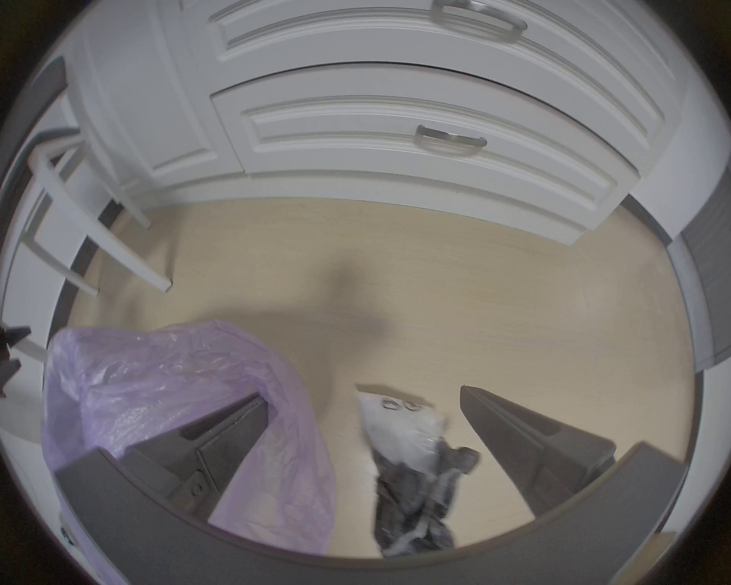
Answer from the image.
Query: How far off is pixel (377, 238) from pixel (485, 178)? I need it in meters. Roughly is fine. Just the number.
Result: 0.23
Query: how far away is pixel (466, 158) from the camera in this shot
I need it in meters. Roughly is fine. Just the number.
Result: 0.26
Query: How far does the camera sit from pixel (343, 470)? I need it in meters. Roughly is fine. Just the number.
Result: 0.21
